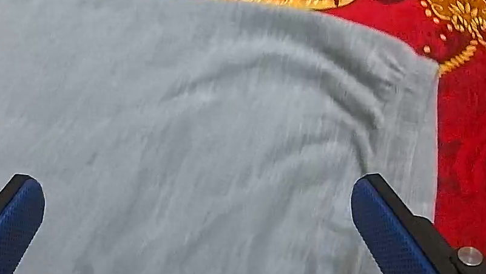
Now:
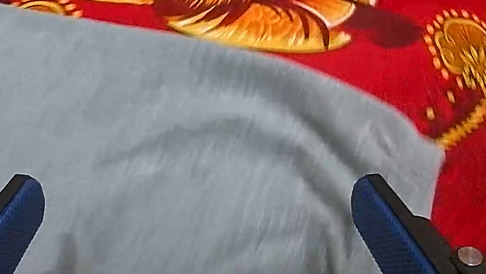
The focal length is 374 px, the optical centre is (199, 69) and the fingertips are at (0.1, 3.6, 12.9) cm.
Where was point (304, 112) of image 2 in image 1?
[325, 46]
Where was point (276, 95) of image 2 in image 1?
[302, 35]
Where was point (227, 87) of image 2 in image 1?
[263, 33]
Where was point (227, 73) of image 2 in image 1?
[262, 22]
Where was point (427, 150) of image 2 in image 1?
[427, 65]
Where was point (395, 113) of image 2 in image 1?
[397, 41]
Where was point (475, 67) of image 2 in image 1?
[462, 16]
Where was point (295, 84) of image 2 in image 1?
[315, 25]
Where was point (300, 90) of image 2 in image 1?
[320, 29]
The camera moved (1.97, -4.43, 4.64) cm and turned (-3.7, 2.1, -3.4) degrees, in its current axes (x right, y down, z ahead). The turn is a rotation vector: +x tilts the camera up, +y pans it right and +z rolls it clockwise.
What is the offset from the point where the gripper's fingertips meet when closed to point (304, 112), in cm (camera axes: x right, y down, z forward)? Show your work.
Same point in image 1: (325, 46)
Lens distortion: small
With the camera's turn undone = (325, 46) rotated by (3.7, -2.1, 3.4) degrees = (312, 29)
Disparity in y = 29 − 112 = -83 px
Pixels from centre = 29 − 69 = -40 px
Depth = (focal length × move down − pixels from centre × move ahead) ÷ disparity = (374 × (-4.43) − (-40) × 4.64) ÷ (-83) = (-1656.82 − (-185.6)) ÷ (-83) = -1471.22 ÷ (-83) = 17.7 cm
Right of the camera = (x − centre x) × depth ÷ focal length = (304 − 199) × 17.7 ÷ 374 = 5.0 cm
Down from the camera = (y − centre y) × depth ÷ focal length = (112 − 69) × 17.7 ÷ 374 = 2.0 cm
Offset = (right, down, depth) − fingertips = (5.0, 2.0, 17.7) − (0.1, 3.6, 12.9) = (4.9, -1.6, 4.8) cm
Would the fingertips close on that exact spot? no
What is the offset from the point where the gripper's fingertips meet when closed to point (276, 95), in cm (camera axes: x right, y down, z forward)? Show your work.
Same point in image 1: (302, 35)
Lens distortion: small
With the camera's turn undone = (302, 35) rotated by (3.7, -2.1, 3.4) degrees = (291, 17)
Disparity in y = 17 − 95 = -78 px
Pixels from centre = 17 − 69 = -52 px
Depth = (focal length × move down − pixels from centre × move ahead) ÷ disparity = (374 × (-4.43) − (-52) × 4.64) ÷ (-78) = (-1656.82 − (-241.28)) ÷ (-78) = -1415.54 ÷ (-78) = 18.1 cm
Right of the camera ≈ 3.9 cm
Down from the camera ≈ 1.3 cm
Offset = (right, down, depth) − fingertips = (3.9, 1.3, 18.1) − (0.1, 3.6, 12.9) = (3.8, -2.3, 5.2) cm
Would the fingertips close on that exact spot? no
